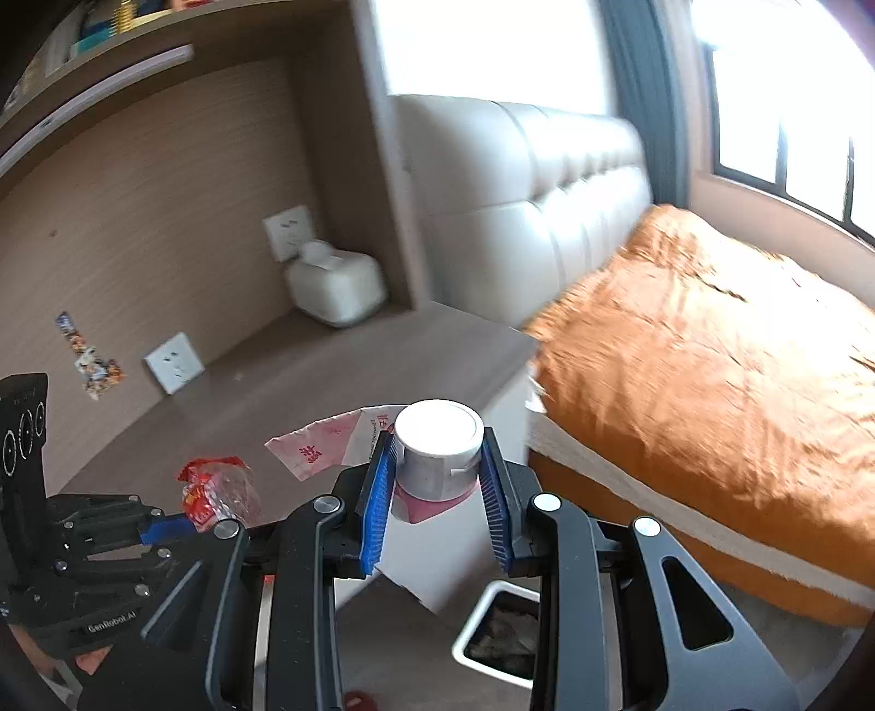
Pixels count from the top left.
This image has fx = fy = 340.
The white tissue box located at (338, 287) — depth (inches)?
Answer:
18.7in.
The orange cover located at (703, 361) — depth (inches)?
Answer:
26.3in.
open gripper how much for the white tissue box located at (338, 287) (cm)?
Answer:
11.5cm.
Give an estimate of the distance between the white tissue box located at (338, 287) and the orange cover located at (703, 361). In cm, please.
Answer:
86.5cm.
